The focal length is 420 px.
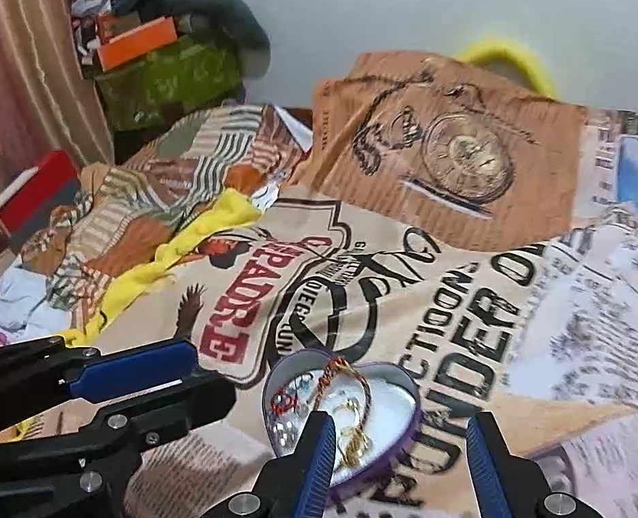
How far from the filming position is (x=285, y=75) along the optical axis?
1.58m

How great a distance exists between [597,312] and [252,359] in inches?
11.03

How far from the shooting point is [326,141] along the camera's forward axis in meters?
0.57

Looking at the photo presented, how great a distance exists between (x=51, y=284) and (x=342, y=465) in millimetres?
690

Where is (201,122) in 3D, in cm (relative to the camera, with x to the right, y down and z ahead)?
(-32.2, -36.8, 106.2)

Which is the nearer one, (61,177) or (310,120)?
(310,120)

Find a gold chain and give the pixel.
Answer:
(355,440)

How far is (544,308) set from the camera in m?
0.30

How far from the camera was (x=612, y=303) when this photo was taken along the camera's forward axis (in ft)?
0.96

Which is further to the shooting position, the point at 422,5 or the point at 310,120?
the point at 422,5

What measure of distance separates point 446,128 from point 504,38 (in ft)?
2.79

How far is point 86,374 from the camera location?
14.5cm

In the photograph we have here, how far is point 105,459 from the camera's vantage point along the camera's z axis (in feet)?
0.34

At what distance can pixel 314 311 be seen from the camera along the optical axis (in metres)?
0.33

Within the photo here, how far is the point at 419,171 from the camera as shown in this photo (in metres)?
0.50

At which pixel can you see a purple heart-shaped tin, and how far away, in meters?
(401,416), 0.234 meters

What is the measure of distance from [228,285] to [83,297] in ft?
1.47

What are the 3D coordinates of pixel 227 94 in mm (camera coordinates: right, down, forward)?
(-398, -685, 1639)

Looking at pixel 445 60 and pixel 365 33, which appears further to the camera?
pixel 365 33
